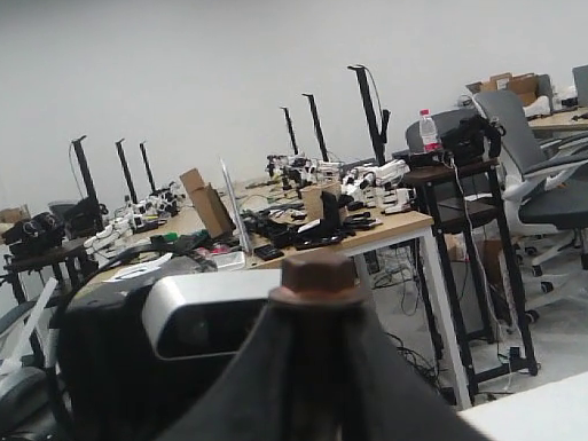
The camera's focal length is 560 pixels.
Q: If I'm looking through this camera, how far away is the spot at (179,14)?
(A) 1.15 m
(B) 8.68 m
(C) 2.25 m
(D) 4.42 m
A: D
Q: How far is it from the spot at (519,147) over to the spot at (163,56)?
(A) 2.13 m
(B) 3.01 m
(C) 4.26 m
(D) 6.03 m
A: B
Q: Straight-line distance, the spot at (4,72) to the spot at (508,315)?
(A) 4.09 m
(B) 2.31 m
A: A
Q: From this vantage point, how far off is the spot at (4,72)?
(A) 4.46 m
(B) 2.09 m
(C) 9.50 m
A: A
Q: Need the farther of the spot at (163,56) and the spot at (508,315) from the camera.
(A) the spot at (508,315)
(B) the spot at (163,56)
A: B
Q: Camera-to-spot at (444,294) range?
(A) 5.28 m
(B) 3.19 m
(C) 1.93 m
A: C
